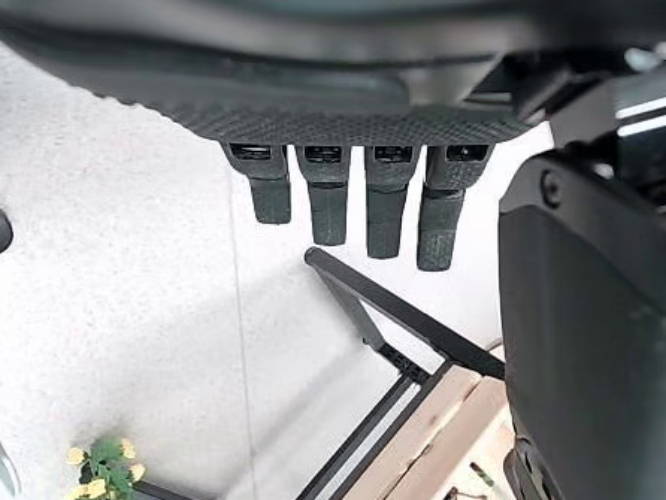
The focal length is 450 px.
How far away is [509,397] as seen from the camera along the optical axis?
81 millimetres

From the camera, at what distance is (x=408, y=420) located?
499 millimetres

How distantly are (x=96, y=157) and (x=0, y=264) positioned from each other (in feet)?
0.498

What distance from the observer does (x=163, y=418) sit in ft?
2.170

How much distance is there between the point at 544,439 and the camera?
0.070 m

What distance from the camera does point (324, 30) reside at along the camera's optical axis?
4.9cm

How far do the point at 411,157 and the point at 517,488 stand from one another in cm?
8.5

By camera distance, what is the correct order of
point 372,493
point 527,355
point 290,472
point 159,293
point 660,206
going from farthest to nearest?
point 290,472
point 159,293
point 372,493
point 527,355
point 660,206

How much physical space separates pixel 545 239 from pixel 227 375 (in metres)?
0.706

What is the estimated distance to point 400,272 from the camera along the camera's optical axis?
0.885m

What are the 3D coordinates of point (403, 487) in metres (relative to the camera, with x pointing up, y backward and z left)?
(-0.224, -0.410, -0.068)

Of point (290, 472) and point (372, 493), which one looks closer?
point (372, 493)

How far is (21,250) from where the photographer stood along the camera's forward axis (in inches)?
19.68

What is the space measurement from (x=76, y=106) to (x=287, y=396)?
1.825ft

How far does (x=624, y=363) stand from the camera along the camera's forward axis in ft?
0.168

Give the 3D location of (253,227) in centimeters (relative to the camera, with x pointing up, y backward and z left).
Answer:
(3.1, -65.2, 11.2)

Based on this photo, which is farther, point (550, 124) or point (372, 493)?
point (372, 493)

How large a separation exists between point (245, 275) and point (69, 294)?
0.224 m

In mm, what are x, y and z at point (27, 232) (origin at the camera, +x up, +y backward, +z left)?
(18, -497, 323)

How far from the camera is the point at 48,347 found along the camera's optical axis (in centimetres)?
54.2

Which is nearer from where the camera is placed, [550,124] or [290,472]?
[550,124]

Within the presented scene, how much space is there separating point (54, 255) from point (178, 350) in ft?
0.673

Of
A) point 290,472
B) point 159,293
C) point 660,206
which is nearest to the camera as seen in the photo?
point 660,206
